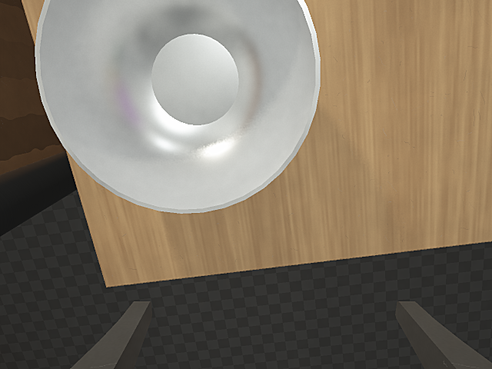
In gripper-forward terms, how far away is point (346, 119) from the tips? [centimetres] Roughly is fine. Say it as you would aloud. nineteen centimetres
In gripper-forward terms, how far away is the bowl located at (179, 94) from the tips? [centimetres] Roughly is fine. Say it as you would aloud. nineteen centimetres
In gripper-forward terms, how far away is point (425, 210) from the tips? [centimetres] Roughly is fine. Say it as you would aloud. nineteen centimetres
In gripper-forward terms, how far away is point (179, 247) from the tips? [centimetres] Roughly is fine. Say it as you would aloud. nineteen centimetres
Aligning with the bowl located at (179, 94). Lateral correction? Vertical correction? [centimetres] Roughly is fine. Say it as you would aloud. left seven centimetres, then up seven centimetres
